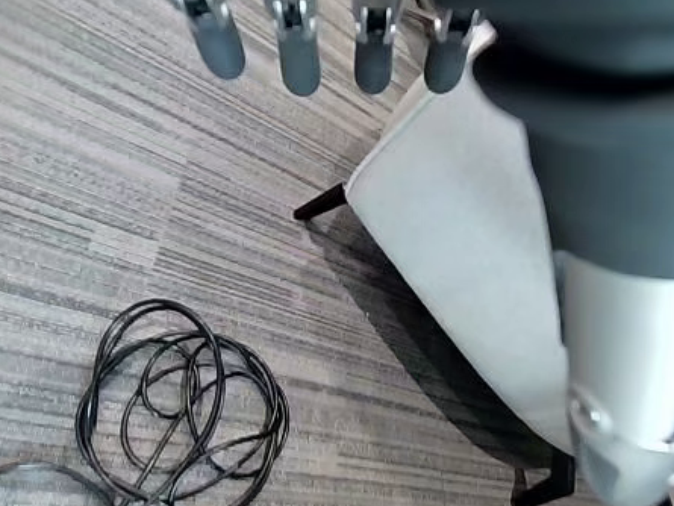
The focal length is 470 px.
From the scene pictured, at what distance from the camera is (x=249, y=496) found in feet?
1.739

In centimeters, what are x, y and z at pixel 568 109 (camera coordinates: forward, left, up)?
(6.5, -3.2, 2.0)

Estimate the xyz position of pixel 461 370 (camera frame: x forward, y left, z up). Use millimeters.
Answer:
(864, -228, -216)

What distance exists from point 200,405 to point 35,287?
21.0 centimetres

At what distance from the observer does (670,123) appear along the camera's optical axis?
5.9 centimetres

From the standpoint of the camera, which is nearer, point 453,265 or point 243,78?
point 453,265

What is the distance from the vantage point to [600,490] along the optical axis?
128 millimetres

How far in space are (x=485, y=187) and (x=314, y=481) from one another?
410 millimetres

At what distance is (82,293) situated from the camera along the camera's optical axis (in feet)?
1.717

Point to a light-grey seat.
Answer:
[468, 256]

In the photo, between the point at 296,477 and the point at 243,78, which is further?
the point at 243,78

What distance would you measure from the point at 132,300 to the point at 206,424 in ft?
0.540

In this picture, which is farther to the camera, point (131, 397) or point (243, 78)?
point (243, 78)

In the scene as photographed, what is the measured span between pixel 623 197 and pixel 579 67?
0.022 m

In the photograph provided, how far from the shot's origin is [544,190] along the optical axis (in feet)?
0.273

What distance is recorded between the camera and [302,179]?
2.718 feet

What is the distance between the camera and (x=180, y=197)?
65.7 centimetres

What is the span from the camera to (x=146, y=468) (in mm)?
472
